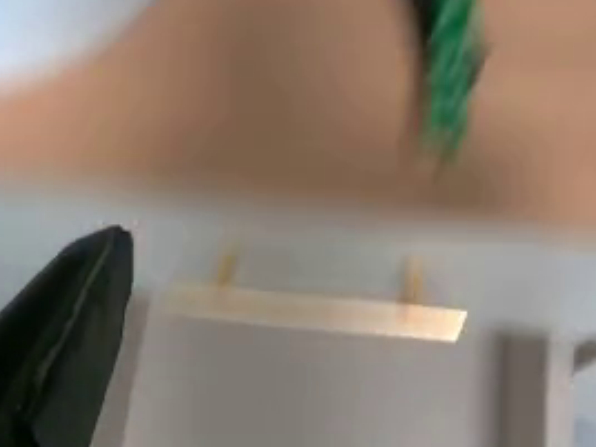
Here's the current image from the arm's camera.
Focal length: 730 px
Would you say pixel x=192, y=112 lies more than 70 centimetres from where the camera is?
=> no
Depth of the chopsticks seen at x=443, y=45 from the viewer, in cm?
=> approximately 27.7 centimetres
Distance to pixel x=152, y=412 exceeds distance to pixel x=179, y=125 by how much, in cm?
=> approximately 34.9 centimetres
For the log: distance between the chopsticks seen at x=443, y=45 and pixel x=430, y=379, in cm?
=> approximately 42.6 centimetres
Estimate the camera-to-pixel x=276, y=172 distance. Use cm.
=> approximately 27.3 centimetres
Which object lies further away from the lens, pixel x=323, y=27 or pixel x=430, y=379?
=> pixel x=430, y=379
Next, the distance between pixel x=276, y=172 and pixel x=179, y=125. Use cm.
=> approximately 4.1 centimetres
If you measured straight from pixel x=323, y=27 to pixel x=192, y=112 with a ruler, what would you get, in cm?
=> approximately 6.4 centimetres
